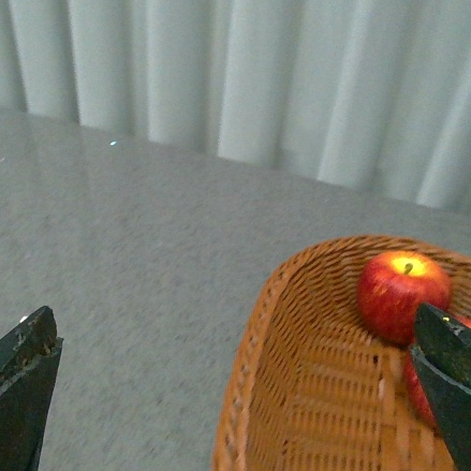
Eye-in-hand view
From the wrist camera, does the apple basket at pixel 315,402 show up left or right of the gripper? right
Robot self-check: advance 24 cm in gripper direction; still short of the apple basket at pixel 315,402? True or false? false
